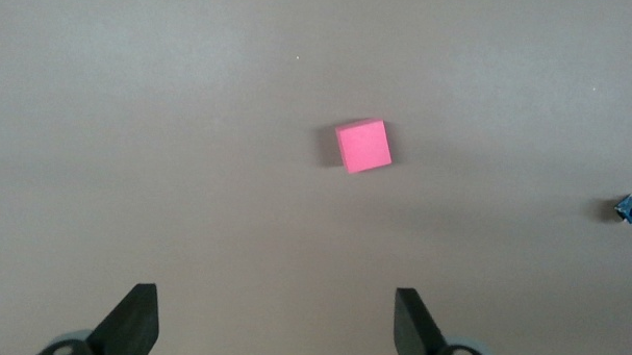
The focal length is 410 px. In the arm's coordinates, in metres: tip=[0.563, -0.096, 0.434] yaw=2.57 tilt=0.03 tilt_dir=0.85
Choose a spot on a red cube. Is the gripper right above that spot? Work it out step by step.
Red cube: at (363, 145)
Where the gripper would land: (296, 165)
Error right in the image ≈ 0.091 m
Error up in the image ≈ 0.032 m
Image right, in the arm's axes = (cos(yaw), sin(yaw)) = (cos(2.57), sin(2.57)) = (-0.841, 0.541)
Image up, in the arm's axes = (-sin(yaw), cos(yaw)) = (-0.541, -0.841)
Move = error right × image right + error up × image up = 0.091 × (-0.841, 0.541) + 0.032 × (-0.541, -0.841) = (-0.094, 0.022) m
New position = tip + move = (0.563, -0.096) + (-0.094, 0.022) = (0.469, -0.074) m
Distance to move = √((-0.094)² + 0.022²) = 0.097 m
Lined up (within 0.02 m)? 0.097 ≥ 0.02, so no
